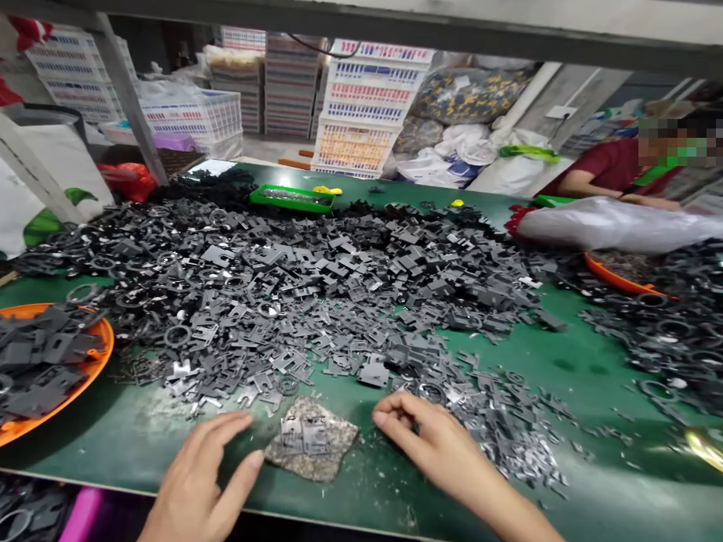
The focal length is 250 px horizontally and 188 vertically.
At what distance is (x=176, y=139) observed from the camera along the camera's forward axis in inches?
66.92

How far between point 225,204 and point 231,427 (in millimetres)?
647

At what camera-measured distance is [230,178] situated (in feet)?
2.59

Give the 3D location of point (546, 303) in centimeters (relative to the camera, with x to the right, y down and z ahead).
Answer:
(37.8, 8.8, 65.8)

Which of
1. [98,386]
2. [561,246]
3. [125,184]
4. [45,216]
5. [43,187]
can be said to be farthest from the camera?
[561,246]

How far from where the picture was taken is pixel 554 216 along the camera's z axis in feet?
2.52

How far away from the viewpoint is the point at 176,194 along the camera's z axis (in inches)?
22.31

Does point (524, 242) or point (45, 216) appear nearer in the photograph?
point (45, 216)

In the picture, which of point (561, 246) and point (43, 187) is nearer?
point (43, 187)

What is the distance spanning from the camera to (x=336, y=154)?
1.91 meters

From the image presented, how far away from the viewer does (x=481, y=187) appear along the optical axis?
2266mm

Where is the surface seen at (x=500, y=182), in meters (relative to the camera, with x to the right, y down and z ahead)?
(0.992, -0.887, 2.142)

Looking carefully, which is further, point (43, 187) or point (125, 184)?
point (125, 184)

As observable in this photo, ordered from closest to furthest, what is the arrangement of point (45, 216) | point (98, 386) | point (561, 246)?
point (98, 386) → point (45, 216) → point (561, 246)

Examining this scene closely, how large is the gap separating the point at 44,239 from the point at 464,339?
843mm

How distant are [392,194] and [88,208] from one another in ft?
3.12

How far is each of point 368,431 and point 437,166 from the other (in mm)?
2451

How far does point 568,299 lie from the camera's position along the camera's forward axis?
0.70 metres

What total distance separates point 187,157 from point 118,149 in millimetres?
394

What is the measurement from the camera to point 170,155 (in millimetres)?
858

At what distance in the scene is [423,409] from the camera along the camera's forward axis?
0.29 m

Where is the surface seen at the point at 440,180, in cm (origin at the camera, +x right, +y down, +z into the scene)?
(63.1, -103.3, 231.6)

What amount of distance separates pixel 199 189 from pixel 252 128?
4350 millimetres
